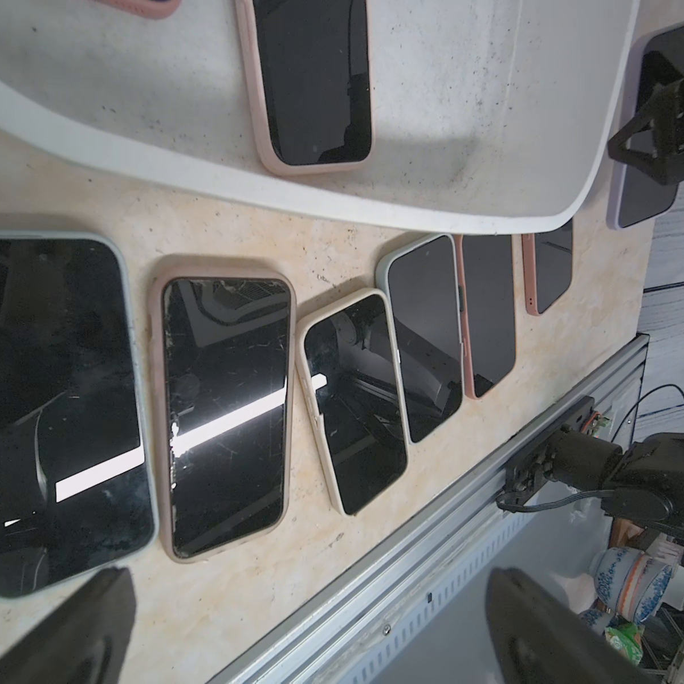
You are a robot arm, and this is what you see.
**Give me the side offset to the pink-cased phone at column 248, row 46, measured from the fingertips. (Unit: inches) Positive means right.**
-0.8

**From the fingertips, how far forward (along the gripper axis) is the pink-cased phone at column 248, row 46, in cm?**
15.4

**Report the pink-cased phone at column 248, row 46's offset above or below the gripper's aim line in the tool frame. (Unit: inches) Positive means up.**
5.1

